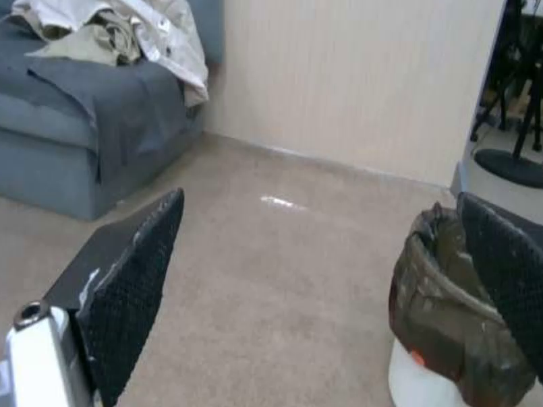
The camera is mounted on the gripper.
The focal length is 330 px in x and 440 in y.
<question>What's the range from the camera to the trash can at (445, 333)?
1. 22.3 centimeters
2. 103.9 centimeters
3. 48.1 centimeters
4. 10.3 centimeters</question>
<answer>3</answer>
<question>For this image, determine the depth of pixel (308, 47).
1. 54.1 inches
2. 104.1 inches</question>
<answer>1</answer>
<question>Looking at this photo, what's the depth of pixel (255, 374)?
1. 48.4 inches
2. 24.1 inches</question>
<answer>2</answer>
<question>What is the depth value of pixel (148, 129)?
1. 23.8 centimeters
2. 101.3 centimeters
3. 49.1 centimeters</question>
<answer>2</answer>
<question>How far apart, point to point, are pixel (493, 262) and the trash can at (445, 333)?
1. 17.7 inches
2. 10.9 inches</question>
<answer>1</answer>
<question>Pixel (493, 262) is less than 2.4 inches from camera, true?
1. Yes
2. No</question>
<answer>2</answer>
